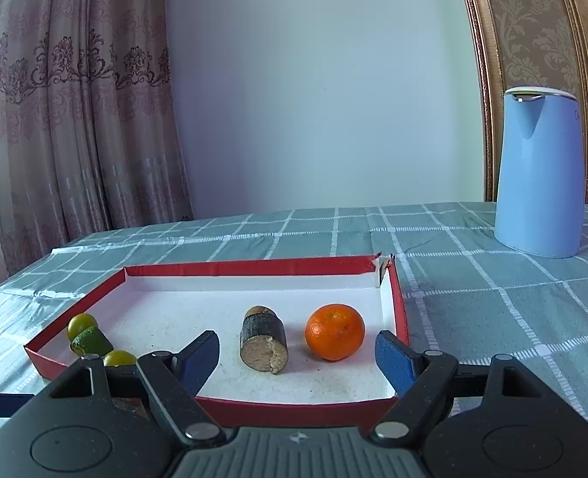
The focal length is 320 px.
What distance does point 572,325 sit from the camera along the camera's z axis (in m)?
0.20

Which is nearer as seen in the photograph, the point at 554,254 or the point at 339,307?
the point at 339,307

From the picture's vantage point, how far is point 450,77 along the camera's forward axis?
865 millimetres

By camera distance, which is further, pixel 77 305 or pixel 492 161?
pixel 492 161

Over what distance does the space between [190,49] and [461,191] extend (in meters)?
1.23

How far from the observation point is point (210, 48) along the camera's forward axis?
115.5 cm

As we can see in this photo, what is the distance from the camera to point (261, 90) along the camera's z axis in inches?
45.16

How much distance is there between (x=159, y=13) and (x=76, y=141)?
30.67 inches

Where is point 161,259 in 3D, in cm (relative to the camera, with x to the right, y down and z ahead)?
(-21.3, 3.0, 48.7)

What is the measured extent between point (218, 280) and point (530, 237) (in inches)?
16.09

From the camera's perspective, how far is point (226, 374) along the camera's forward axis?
0.22 m

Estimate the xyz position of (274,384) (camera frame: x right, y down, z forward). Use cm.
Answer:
(-1.4, 10.2, 21.0)

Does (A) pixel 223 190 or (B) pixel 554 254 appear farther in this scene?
(A) pixel 223 190

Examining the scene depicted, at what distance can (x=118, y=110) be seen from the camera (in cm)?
104.2

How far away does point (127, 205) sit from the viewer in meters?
1.09

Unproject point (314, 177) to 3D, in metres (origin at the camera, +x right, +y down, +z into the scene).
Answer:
(0.076, -0.228, 1.180)

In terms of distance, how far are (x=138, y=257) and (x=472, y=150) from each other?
99.4cm

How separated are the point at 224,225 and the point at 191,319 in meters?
0.36

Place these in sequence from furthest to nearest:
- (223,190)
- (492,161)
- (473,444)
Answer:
1. (223,190)
2. (492,161)
3. (473,444)

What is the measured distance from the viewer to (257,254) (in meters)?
0.46

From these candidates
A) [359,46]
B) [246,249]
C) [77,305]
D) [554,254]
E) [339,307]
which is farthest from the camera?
[359,46]

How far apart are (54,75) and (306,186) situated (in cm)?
101.2

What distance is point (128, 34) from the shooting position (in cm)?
102.9
